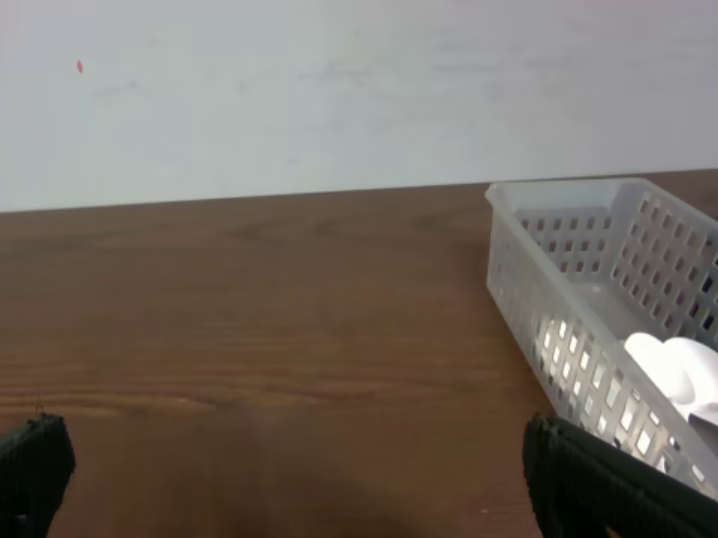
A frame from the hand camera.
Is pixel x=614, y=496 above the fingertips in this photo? no
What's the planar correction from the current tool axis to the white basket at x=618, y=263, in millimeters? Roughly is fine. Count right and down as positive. (+273, +100)
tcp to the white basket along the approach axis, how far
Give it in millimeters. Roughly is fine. 294
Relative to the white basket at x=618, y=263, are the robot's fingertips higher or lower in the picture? lower
